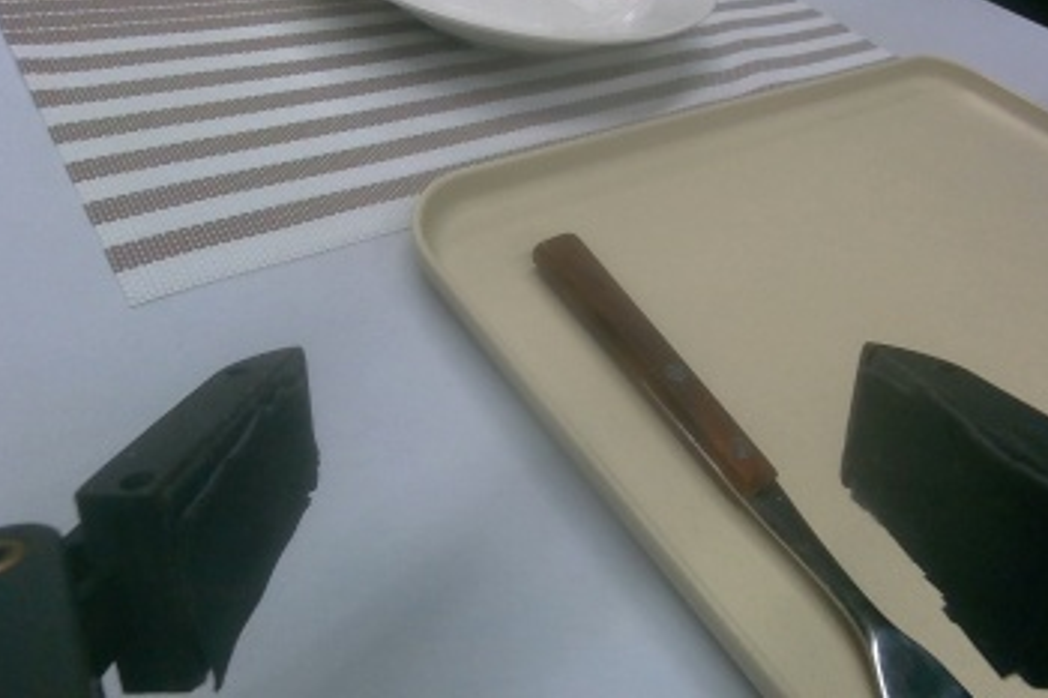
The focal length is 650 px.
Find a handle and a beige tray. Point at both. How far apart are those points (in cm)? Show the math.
Handle: at (597, 301), depth ~ 20.0 cm
Beige tray: at (872, 205), depth ~ 28.4 cm
Gap in the image plane ~ 14.0 cm
Depth gap = 28.4 - 20.0 = 8.4 cm
Straight-line distance = sqrt(gap in the image plane**2 + depth gap**2) = sqrt(14.0**2 + 8.4**2) = 16.3 cm
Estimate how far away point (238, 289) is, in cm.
19.3
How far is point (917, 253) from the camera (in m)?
0.27
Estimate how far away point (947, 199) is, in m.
0.30
